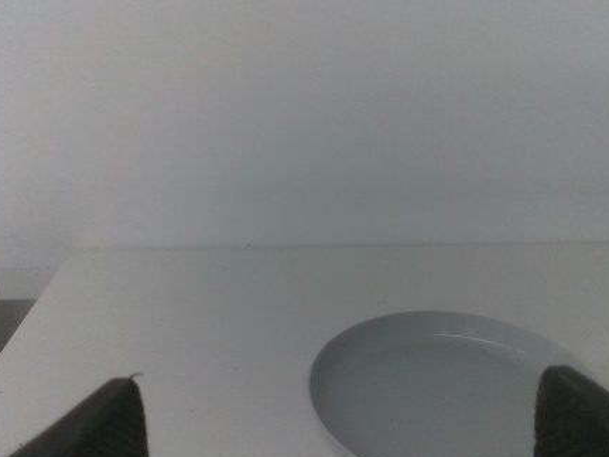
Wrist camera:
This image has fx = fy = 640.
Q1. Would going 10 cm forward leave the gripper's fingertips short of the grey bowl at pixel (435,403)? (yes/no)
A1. Yes.

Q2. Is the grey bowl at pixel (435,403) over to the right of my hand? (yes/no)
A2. Yes.

